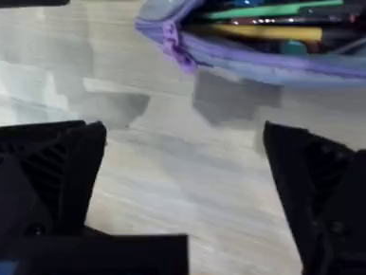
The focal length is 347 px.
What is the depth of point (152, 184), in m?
0.395
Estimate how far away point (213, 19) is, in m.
0.284
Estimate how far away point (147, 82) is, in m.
0.365
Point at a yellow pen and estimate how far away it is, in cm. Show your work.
Pixel: (268, 32)
Endpoints: (210, 31), (321, 34)
Size in pixels = sqrt((321 - 210)^2 + (34 - 31)^2) = 111 px
Actual size ≈ 8.5 cm
Distance from the camera = focal length * actual size / size in pixels = 347 * 8.5 / 111 = 26.6 cm
